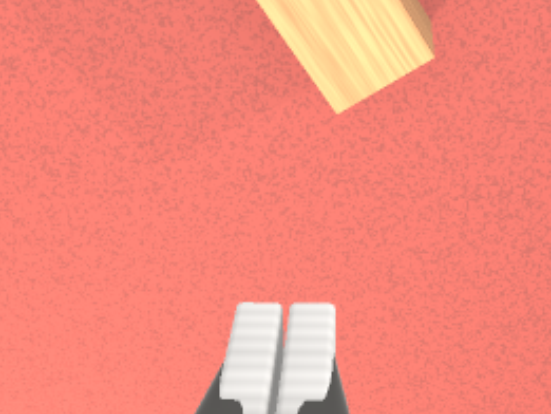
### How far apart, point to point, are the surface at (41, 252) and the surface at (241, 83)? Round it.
13 centimeters.

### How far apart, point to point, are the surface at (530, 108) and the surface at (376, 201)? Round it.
8 centimeters.

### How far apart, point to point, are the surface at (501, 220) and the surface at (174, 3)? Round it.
17 centimeters.

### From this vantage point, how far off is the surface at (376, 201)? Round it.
36 centimeters.

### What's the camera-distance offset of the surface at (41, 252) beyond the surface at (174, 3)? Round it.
7 centimeters.

